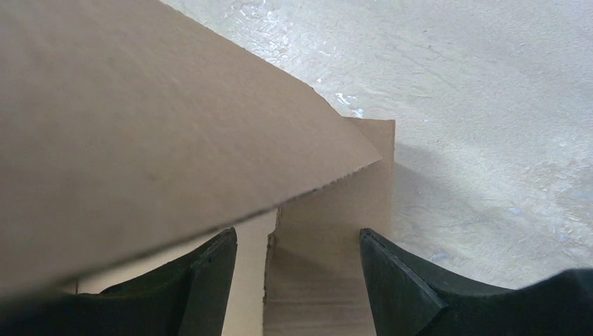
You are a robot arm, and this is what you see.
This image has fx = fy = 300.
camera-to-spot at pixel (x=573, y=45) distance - 17.8 centimetres
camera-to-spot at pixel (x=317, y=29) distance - 23.1 centimetres
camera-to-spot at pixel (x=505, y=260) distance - 18.2 centimetres
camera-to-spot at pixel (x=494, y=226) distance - 18.5 centimetres
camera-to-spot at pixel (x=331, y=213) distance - 15.0 centimetres
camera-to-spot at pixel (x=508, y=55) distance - 18.8 centimetres
